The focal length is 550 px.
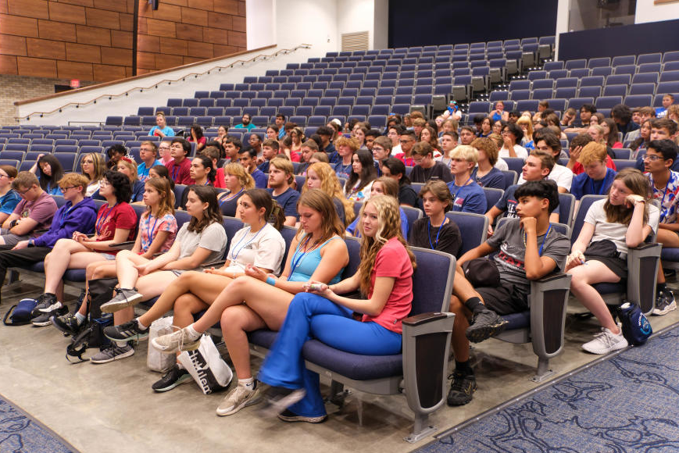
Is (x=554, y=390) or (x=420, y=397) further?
(x=554, y=390)

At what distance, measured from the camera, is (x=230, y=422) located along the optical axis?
81.7 inches

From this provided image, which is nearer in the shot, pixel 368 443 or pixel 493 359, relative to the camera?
pixel 368 443

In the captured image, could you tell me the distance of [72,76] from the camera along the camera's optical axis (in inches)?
456

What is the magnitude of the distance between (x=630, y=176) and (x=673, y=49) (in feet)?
22.1

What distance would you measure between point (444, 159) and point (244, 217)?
2244mm

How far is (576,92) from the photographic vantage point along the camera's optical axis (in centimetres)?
738

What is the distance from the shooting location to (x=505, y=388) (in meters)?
2.26

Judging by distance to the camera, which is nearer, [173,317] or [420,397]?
[420,397]

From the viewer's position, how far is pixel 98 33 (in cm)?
1184

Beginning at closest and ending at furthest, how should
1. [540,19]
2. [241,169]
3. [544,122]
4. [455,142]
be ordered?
[241,169] → [455,142] → [544,122] → [540,19]

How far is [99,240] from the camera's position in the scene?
10.8 feet

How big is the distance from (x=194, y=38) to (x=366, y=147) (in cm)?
962

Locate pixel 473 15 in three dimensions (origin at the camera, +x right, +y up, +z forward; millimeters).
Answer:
(3195, 5055, 13178)

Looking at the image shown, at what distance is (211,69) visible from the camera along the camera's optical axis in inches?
516

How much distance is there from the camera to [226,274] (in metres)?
2.42

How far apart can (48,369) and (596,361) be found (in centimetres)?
248

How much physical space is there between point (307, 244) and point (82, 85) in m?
11.4

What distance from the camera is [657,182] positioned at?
10.2 feet

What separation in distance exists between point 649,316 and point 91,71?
11911mm

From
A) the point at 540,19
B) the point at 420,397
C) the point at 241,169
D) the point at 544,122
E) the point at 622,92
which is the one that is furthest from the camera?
the point at 540,19

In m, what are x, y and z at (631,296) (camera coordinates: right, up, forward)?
(1.37, -0.33, 2.61)

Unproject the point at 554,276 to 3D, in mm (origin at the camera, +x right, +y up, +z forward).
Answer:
(855, -200, 2210)
